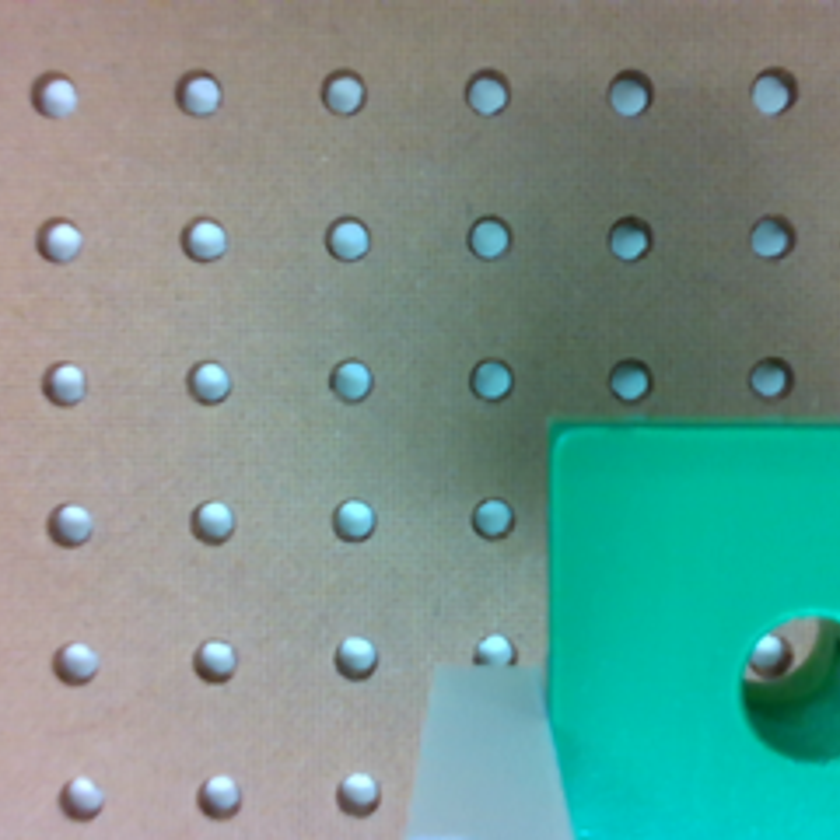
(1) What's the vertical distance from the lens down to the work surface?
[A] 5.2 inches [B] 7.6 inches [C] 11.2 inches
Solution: B
